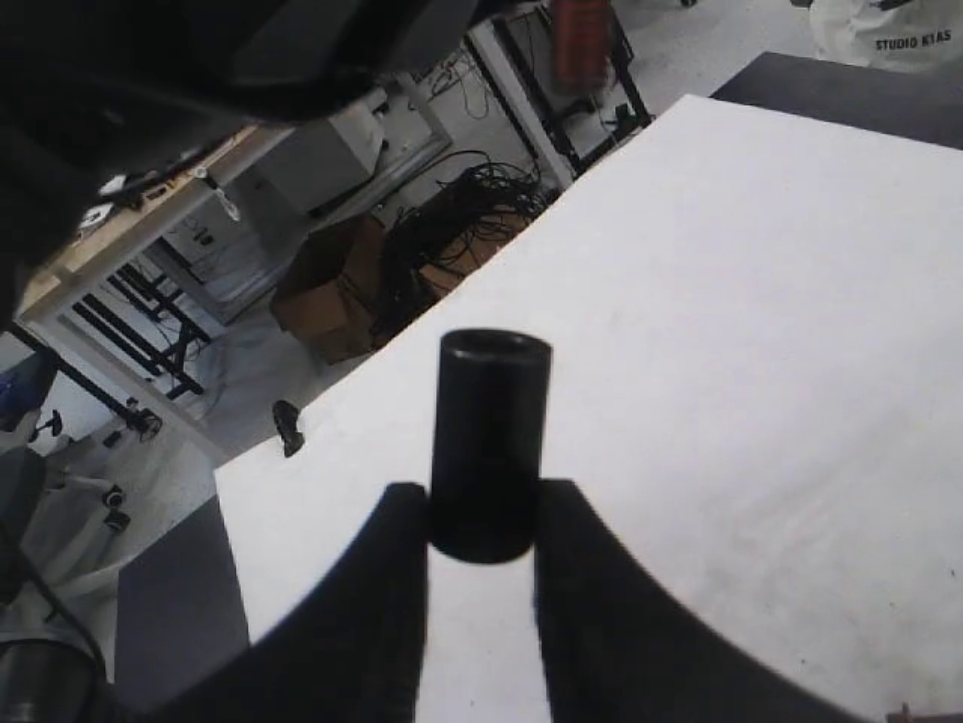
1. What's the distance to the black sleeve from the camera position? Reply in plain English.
The black sleeve lies at roughly 0.108 meters from the camera.
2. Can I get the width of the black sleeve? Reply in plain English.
Measured across, the black sleeve comes to 0.016 meters.
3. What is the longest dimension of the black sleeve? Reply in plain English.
In real life, the black sleeve is about 0.036 meters long.
